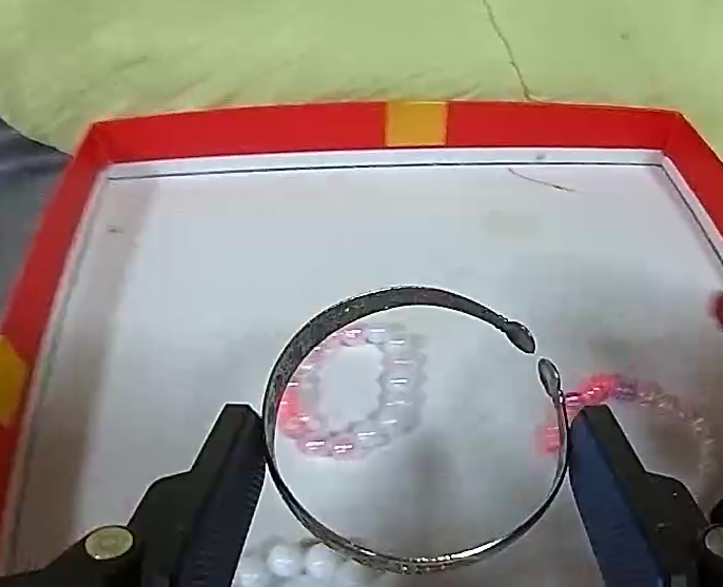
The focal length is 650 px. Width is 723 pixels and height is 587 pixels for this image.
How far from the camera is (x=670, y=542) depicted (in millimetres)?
78

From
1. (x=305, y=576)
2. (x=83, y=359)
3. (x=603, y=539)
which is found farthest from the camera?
(x=83, y=359)

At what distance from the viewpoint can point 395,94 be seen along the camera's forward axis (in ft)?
0.848

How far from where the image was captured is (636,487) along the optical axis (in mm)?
91

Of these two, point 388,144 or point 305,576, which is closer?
point 305,576

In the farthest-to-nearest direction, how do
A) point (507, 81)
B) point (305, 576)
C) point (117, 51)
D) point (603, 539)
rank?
point (507, 81)
point (117, 51)
point (305, 576)
point (603, 539)

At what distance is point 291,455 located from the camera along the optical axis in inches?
7.14

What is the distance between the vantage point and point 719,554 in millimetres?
73

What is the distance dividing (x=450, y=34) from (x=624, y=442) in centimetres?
19.5

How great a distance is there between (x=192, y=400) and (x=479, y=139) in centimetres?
16.1

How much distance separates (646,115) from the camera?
0.263 metres

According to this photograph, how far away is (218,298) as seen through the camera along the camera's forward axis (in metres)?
0.222

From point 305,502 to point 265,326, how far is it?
65mm

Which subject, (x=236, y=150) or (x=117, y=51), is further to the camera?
(x=236, y=150)

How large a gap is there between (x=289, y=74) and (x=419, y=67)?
0.176 ft

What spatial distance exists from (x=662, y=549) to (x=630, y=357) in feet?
0.445

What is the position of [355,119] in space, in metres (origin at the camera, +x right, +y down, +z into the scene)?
(-0.003, -0.072, 0.261)

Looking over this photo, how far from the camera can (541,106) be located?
262mm

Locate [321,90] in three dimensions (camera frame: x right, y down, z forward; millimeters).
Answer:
(-17, -83, 256)

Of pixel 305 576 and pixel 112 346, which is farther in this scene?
pixel 112 346

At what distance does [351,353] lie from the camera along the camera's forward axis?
0.675 ft

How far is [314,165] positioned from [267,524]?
15.4cm

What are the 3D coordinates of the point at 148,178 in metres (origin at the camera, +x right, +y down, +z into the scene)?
(-0.092, -0.048, 0.265)
